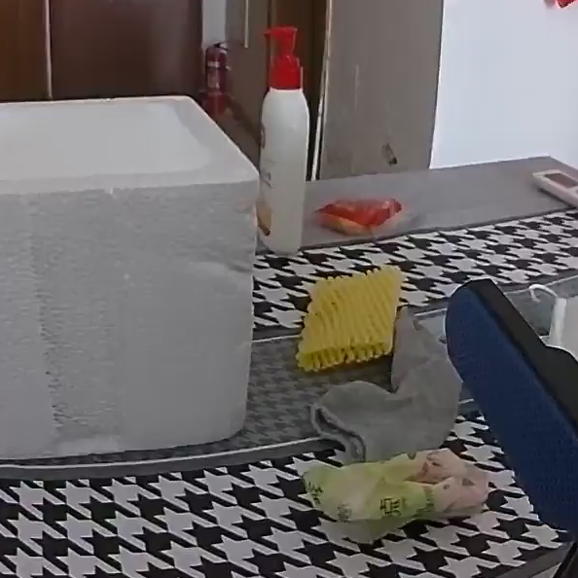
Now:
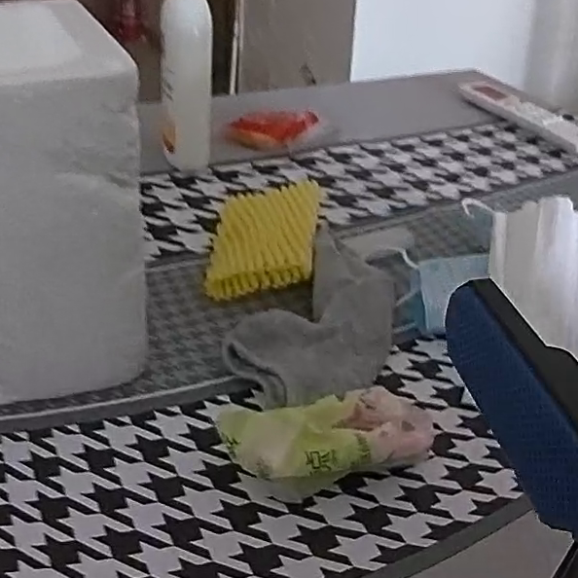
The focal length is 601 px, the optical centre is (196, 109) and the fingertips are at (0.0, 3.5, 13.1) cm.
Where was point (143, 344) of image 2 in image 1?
[243, 407]
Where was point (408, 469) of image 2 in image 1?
[465, 519]
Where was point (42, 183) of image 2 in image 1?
[175, 269]
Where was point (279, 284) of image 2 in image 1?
[363, 359]
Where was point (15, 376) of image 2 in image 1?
[130, 429]
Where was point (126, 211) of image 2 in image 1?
[242, 295]
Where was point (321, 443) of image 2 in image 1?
[394, 493]
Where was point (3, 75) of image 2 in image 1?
[148, 177]
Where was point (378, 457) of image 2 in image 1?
[439, 507]
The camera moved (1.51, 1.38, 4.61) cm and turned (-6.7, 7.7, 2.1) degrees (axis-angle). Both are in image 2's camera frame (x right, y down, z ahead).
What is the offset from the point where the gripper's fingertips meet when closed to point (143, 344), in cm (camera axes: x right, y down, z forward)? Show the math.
Same point in image 1: (243, 407)
Lens distortion: too large to triangulate
Estimated depth ≈ 26.6 cm
Right of the camera ≈ -2.5 cm
Down from the camera ≈ 11.0 cm
From the fingertips = (right, down, depth) − fingertips = (-2.5, 11.0, 26.6) − (0.0, 3.5, 13.1) = (-2.5, 7.5, 13.5) cm
Would the fingertips close on that exact spot? no
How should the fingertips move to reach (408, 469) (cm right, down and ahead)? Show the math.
Same point in image 1: (465, 519)
Lens distortion: too large to triangulate
Estimated depth ≈ 21.7 cm
Right of the camera ≈ 9.3 cm
Down from the camera ≈ 15.8 cm
From the fingertips = (right, down, depth) − fingertips = (9.3, 15.8, 21.7) − (0.0, 3.5, 13.1) = (9.3, 12.3, 8.6) cm
Would the fingertips close on that exact spot? no
